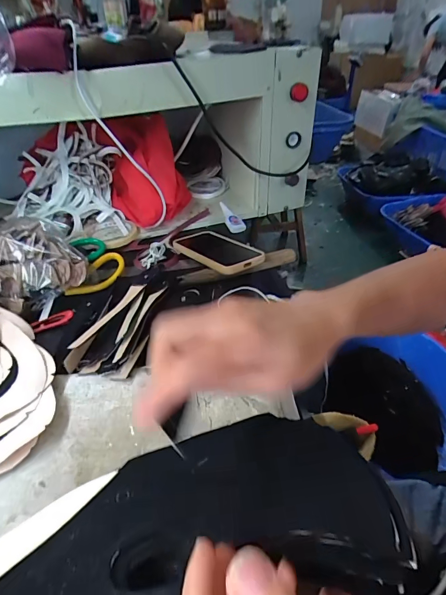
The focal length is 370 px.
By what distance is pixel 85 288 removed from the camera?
0.546 meters

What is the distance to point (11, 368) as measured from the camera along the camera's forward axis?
364mm

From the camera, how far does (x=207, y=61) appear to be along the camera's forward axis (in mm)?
572

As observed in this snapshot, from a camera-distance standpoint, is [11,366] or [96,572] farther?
[11,366]

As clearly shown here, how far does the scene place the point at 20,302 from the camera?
1.579ft

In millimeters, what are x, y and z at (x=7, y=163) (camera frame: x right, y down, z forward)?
(-438, -272, 751)

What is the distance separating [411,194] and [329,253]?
2.070ft

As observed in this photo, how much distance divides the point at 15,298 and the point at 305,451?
1.347 feet

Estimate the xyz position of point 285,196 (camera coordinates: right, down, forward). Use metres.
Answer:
(0.122, -0.197, 0.723)

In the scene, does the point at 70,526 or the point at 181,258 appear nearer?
the point at 70,526

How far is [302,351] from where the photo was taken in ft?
0.684

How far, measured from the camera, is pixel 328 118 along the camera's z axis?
139.3 centimetres

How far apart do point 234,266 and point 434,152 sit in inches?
84.53

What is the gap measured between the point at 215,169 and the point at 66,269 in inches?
17.74

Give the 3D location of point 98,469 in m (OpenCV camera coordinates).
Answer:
(-0.102, 0.140, 0.301)

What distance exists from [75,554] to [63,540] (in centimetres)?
1.3

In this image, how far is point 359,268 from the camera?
190.2cm

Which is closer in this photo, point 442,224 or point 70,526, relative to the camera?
point 70,526

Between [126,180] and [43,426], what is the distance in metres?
0.489

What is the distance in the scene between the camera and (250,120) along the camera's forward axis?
2.305ft

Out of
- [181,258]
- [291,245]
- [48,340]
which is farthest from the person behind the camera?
[291,245]

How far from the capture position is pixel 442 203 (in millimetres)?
1855

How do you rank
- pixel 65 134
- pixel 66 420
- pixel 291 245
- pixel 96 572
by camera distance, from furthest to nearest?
pixel 291 245, pixel 65 134, pixel 66 420, pixel 96 572
